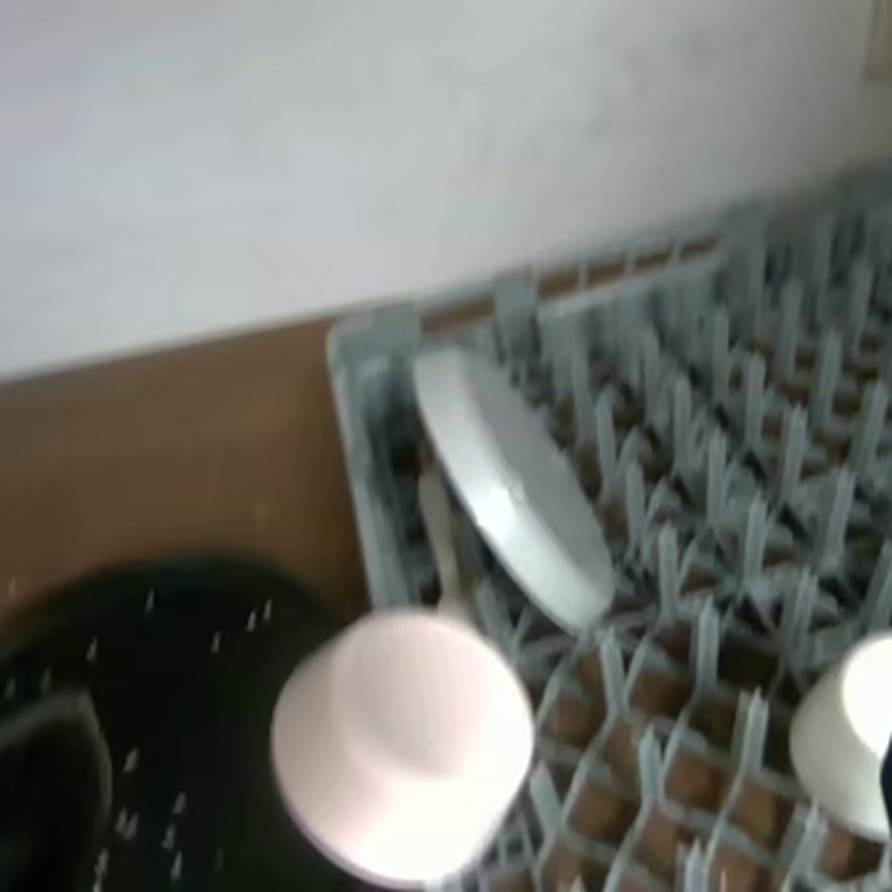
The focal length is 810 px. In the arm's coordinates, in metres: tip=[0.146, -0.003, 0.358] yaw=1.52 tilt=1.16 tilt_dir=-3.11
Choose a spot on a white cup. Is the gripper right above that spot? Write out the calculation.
White cup: at (405, 717)
Going straight down, the gripper lands: below the image
Offset right in the image ≈ -0.073 m
Offset up in the image ≈ 0.096 m
Image right, in the arm's axes = (cos(yaw), sin(yaw)) = (cos(1.52), sin(1.52)) = (0.051, 0.999)
Image up, in the arm's axes = (-sin(yaw), cos(yaw)) = (-0.999, 0.051)
Move = offset right × image right + offset up × image up = -0.073 × (0.051, 0.999) + 0.096 × (-0.999, 0.051) = (-0.100, -0.068) m
Target = tip + move = (0.146, -0.003) + (-0.100, -0.068) = (0.046, -0.071) m
Length of the move = √((-0.100)² + (-0.068)²) = 0.121 m
Lined up (within 0.02 m)? 0.121 ≥ 0.02, so no
